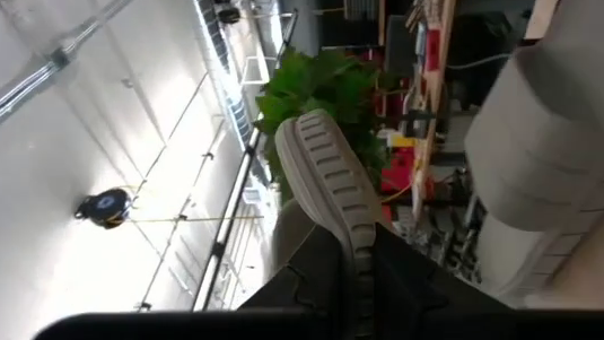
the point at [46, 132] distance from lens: 2.4 meters
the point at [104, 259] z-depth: 2.8 meters
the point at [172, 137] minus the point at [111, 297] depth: 0.8 meters
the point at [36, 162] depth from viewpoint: 2.3 meters
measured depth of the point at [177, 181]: 3.7 meters
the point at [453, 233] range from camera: 3.0 meters
